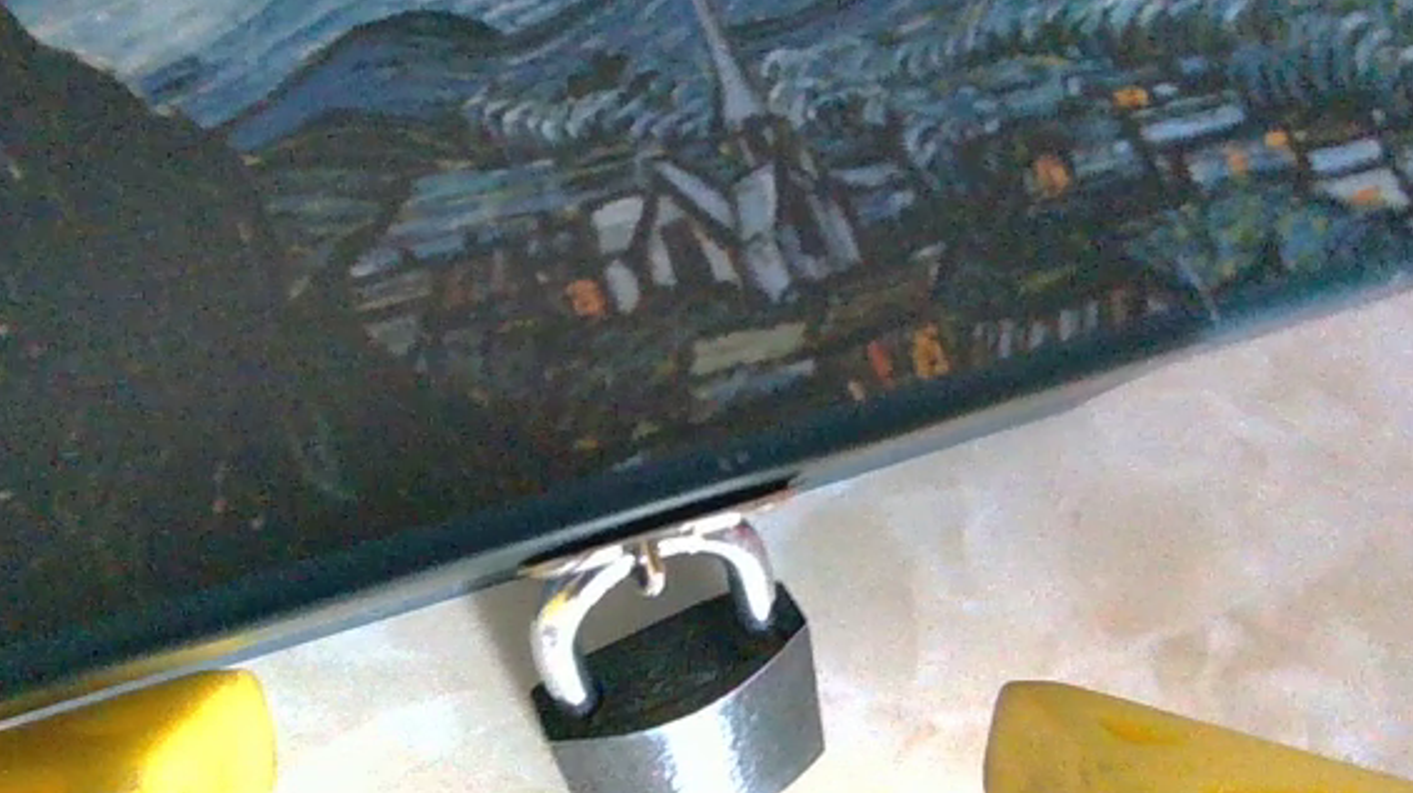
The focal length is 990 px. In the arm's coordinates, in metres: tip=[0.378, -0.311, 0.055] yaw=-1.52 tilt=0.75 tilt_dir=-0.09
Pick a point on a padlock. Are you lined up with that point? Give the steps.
Padlock: pixel (683, 724)
Spot straight below the gripper: (612, 719)
Gap right in the image ≈ 0.007 m
Gap up in the image ≈ 0.000 m
Image right, in the arm's axes = (cos(yaw), sin(yaw)) = (cos(-1.52), sin(-1.52)) = (0.051, -0.999)
Image up, in the arm's axes = (-sin(yaw), cos(yaw)) = (0.999, 0.051)
Move = gap right * image right + gap up * image up = 0.007 * (0.051, -0.999) + 0.000 * (0.999, 0.051) = (0.000, -0.007) m
New position = tip + move = (0.378, -0.311) + (0.000, -0.007) = (0.378, -0.318) m
Distance to move = sqrt(0.000^2 + (-0.007)^2) = 0.007 m
Lined up (within 0.02 m)? 0.007 < 0.02, so yes
